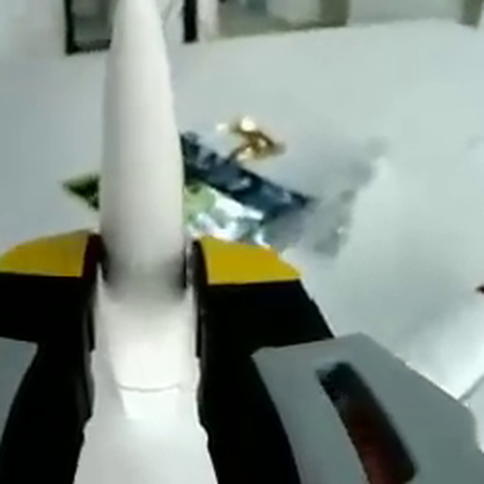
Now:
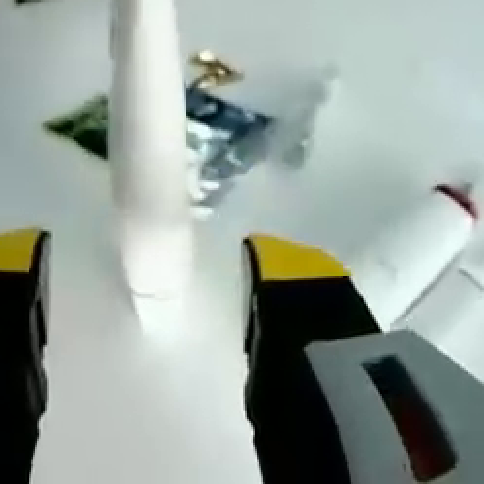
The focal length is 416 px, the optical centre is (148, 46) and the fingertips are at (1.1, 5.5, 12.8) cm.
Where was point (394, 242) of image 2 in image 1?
[432, 344]
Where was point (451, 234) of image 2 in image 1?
out of view
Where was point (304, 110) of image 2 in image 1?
[345, 192]
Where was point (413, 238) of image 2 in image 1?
[450, 343]
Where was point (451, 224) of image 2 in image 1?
out of view
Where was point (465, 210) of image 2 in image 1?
out of view
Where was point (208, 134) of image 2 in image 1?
[239, 212]
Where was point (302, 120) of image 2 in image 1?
[342, 203]
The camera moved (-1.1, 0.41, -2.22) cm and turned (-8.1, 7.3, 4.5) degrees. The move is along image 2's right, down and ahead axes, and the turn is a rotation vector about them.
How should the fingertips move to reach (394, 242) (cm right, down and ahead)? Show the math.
Match in image 1: (432, 344)
Lens distortion: too large to triangulate
Estimated depth ≈ 16.0 cm
Right of the camera ≈ 12.0 cm
Down from the camera ≈ 9.5 cm
From the fingertips = (right, down, depth) − fingertips = (12.0, 9.5, 16.0) − (1.1, 5.5, 12.8) = (10.9, 4.0, 3.2) cm
If I closed now, would that point be between the fingertips? no
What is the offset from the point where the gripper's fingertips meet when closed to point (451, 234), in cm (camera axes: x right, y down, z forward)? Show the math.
Match in image 1: out of view, so can't triangulate
Estimated depth ≈ 15.5 cm
Right of the camera ≈ 15.6 cm
Down from the camera ≈ 9.6 cm
From the fingertips = (right, down, depth) − fingertips = (15.6, 9.6, 15.5) − (1.1, 5.5, 12.8) = (14.5, 4.1, 2.7) cm
If I closed now, would that point be between the fingertips? no
